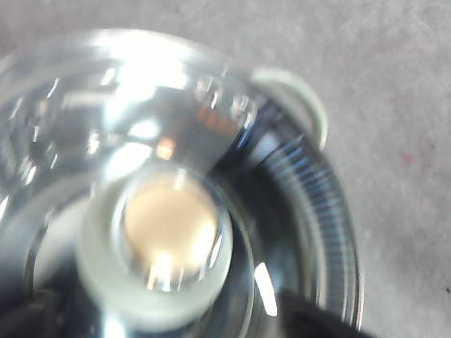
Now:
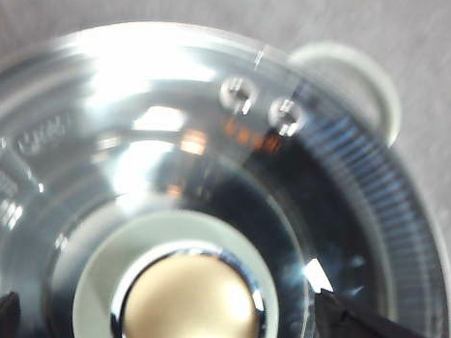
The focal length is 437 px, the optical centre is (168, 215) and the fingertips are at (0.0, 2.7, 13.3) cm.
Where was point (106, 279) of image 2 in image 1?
[106, 207]
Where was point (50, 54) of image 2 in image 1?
[70, 44]
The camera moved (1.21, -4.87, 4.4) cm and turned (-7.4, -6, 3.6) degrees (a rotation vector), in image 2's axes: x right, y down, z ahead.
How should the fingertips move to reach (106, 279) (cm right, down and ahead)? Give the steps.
Match in image 1: (106, 207)
Lens distortion: small
With the camera's turn undone = (106, 207) rotated by (7.4, 6, -3.6) degrees = (150, 153)
Disparity in y = 153 − 279 = -126 px
Pixels from centre = 153 − 215 = -62 px
Depth = (focal length × move down − pixels from centre × move ahead) / disparity = (437 × (-4.87) − (-62) × 4.4) / (-126) = (-2128.19 − (-272.8)) / (-126) = -1855.39 / (-126) = 14.7 cm
Right of the camera = (x − centre x) × depth / focal length = (106 − 168) × 14.7 / 437 = -2.1 cm
Down from the camera = (y − centre y) × depth / focal length = (279 − 215) × 14.7 / 437 = 2.2 cm
From the fingertips = (right, down, depth) − fingertips = (-2.1, 2.2, 14.7) − (0.0, 2.7, 13.3) = (-2.1, -0.5, 1.4) cm
Between the fingers? no
